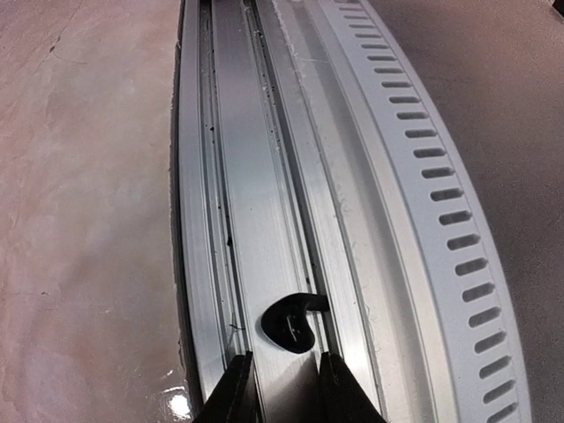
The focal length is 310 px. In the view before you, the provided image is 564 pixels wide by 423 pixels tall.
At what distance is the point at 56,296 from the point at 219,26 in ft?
0.552

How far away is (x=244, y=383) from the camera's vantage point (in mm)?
77

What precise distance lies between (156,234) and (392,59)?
152mm

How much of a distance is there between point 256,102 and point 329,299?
9.2 centimetres

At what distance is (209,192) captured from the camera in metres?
0.120

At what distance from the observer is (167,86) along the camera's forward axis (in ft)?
0.468

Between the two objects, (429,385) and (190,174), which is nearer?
(429,385)

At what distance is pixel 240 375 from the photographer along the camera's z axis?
7.8 centimetres

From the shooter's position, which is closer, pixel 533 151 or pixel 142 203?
pixel 142 203

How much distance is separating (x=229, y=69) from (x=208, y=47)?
0.025 meters

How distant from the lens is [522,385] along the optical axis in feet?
0.294

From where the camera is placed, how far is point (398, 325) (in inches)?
3.98

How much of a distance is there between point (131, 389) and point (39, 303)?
0.175 ft

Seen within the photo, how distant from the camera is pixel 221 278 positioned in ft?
0.349

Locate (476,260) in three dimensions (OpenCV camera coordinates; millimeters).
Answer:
(81, 20, 112)

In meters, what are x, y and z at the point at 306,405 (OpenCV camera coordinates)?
(0.008, 0.065, 0.090)

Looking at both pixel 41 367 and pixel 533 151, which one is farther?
pixel 533 151

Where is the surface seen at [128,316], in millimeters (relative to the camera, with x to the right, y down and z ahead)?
(-55, 38, 99)

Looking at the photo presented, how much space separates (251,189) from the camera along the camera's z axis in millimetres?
121

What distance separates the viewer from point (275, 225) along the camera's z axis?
0.115 meters

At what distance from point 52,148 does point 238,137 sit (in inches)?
3.83
